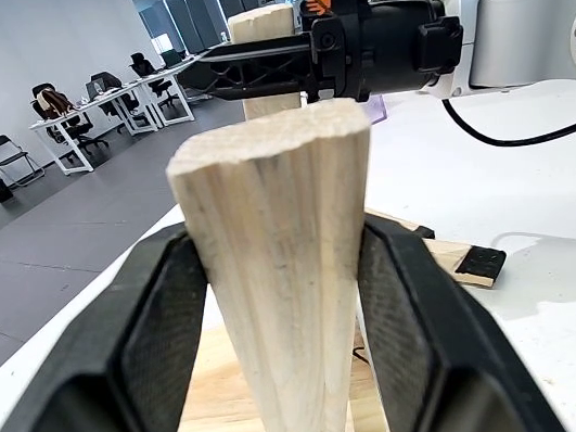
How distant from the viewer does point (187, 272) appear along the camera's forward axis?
7.7 centimetres

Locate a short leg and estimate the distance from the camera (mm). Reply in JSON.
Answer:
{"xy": [280, 269], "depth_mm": 84}

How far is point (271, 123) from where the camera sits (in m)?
0.082

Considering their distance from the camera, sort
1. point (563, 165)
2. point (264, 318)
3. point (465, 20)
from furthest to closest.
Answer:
point (563, 165)
point (465, 20)
point (264, 318)

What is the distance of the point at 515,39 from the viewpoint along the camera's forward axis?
172 mm

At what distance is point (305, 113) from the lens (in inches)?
3.27

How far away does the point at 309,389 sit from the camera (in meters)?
0.114

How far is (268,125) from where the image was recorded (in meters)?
0.081

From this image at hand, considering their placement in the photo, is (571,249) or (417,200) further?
(417,200)

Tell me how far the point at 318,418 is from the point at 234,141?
4.28 inches

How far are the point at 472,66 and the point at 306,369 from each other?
18.8 cm

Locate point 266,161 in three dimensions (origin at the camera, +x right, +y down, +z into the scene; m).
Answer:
(-0.005, -0.012, 0.070)

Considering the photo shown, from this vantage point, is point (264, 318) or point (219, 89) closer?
point (264, 318)

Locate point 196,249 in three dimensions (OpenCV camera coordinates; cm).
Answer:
(-2.2, 0.8, 8.2)

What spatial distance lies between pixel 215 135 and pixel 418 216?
0.343 m

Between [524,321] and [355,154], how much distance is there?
0.251m

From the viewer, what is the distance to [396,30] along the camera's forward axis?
18.0 centimetres

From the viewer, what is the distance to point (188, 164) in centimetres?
7.2
